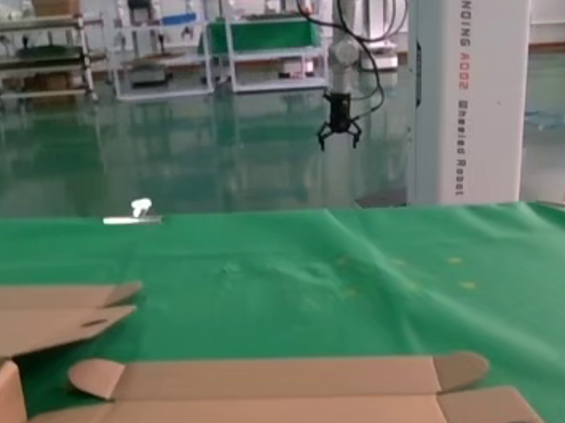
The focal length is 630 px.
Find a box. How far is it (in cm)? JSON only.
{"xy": [50, 2], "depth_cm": 582.9}
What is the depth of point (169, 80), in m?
6.111
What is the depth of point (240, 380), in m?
0.450
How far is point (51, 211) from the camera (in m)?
3.213
